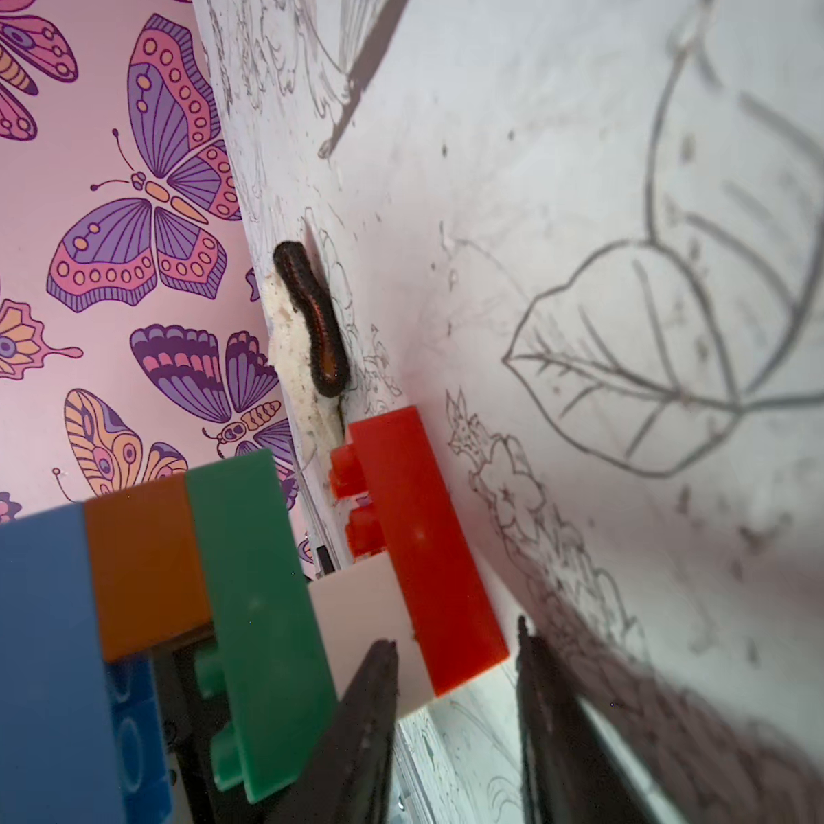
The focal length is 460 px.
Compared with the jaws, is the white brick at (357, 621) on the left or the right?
Left

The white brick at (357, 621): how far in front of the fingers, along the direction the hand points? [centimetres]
0.9 centimetres

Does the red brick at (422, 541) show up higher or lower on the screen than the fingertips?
Higher

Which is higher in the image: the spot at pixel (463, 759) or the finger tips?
The finger tips

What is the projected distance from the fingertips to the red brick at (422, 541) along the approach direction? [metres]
0.024 metres

